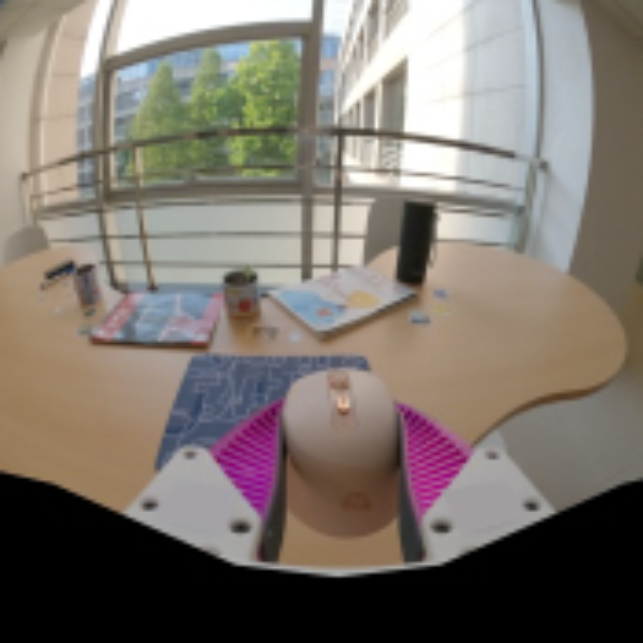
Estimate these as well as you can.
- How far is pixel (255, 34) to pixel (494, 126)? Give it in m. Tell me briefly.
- It comes to 1.97 m.
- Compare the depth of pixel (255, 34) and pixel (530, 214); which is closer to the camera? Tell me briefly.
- Pretty sure it's pixel (255, 34).
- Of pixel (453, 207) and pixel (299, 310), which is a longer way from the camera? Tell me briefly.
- Pixel (453, 207) is more distant.
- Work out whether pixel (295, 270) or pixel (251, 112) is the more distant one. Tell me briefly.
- Pixel (295, 270) is farther.
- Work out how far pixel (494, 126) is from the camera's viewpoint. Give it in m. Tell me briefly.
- Somewhere near 1.98 m.
